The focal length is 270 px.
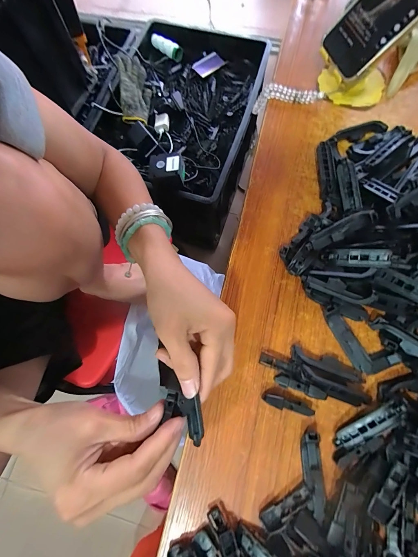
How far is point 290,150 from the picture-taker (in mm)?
362

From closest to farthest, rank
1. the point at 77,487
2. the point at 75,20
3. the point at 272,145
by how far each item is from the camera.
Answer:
the point at 77,487 < the point at 272,145 < the point at 75,20

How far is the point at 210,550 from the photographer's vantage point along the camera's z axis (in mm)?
239

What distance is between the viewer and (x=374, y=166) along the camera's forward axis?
0.323m

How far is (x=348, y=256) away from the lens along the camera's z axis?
0.291 meters

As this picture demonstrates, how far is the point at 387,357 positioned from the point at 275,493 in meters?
0.171

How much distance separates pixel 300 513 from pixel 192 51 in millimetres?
1159

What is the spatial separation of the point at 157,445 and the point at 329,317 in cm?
20.4

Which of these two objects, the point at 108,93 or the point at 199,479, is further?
the point at 108,93

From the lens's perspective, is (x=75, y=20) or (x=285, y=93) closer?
(x=285, y=93)

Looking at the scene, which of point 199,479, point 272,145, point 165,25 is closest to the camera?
point 199,479

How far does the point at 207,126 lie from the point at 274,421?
31.56 inches

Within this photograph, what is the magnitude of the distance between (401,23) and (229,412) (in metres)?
0.465

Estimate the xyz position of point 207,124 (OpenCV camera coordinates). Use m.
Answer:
(-0.003, -0.461, 0.801)

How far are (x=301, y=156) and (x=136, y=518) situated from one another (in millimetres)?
974

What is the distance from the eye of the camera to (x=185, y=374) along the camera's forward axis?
8.14 inches

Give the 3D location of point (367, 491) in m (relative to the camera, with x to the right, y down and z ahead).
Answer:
(0.142, 0.191, 0.239)

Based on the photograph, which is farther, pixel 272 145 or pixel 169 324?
pixel 272 145

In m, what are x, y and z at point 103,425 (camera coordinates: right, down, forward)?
(-0.077, 0.106, 0.194)

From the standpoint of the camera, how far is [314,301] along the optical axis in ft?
0.991

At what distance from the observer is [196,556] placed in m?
0.232

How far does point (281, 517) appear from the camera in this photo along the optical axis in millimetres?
241

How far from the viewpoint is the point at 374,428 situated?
25.0cm
